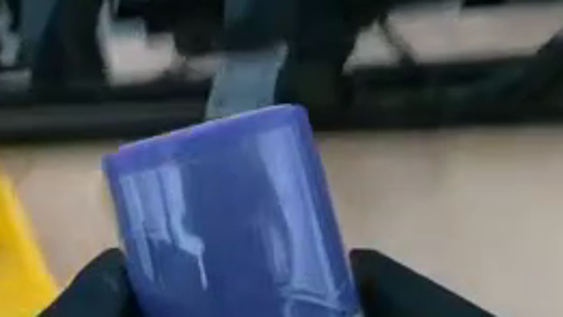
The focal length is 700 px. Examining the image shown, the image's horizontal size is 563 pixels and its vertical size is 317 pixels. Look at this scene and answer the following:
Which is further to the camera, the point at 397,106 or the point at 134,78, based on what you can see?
the point at 134,78

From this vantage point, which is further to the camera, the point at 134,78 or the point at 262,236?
the point at 134,78

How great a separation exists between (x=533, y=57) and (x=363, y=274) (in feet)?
1.42

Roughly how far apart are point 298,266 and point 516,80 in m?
0.44

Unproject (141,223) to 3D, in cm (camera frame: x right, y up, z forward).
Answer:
(-1.8, -0.8, 8.9)

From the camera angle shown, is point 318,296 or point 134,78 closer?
point 318,296

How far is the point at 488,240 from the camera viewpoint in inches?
16.82

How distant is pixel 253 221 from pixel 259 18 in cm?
9.3

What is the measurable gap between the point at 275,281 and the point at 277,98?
0.44 m

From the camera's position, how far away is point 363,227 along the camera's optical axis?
0.44 metres

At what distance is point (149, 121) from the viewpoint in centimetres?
53.5

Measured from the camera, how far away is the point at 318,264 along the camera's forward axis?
0.294 feet

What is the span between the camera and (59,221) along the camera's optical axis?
1.560 feet

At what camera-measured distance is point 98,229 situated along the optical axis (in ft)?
1.52

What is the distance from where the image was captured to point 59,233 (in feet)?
1.52

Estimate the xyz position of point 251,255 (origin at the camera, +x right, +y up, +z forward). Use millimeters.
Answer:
(-4, -12, 88)

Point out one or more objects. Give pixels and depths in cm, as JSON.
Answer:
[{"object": "glossy lavender-blue plug adapter", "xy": [231, 257], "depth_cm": 8.8}]

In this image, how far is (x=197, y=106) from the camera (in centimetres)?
54.2
